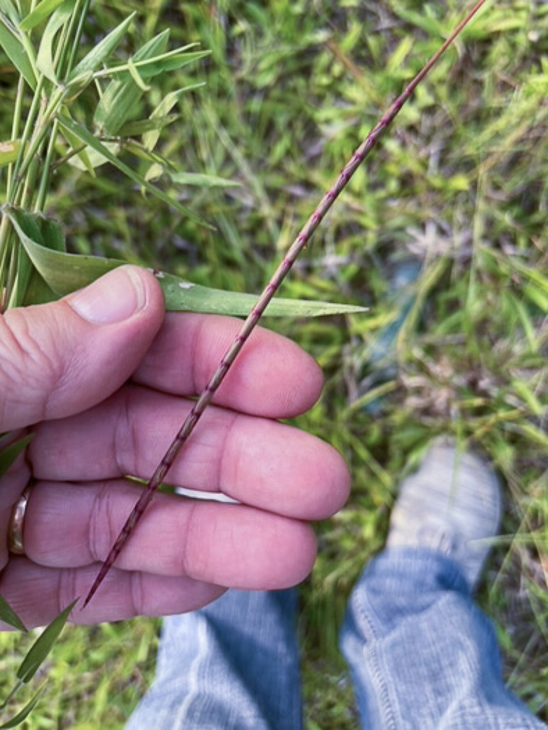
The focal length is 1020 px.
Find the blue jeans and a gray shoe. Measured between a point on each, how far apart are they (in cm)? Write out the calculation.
Blue jeans: at (381, 652), depth ≈ 91.3 cm
Gray shoe: at (449, 508), depth ≈ 101.5 cm
Offset across the image ≈ 14.0 cm
Depth offset = 101.5 - 91.3 = 10.2 cm
Total distance = √(offset across the image² + depth offset²) = √(14.0² + 10.2²) = 17.3 cm
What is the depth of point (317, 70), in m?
0.981
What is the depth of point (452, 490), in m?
0.992
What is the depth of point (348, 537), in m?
1.014
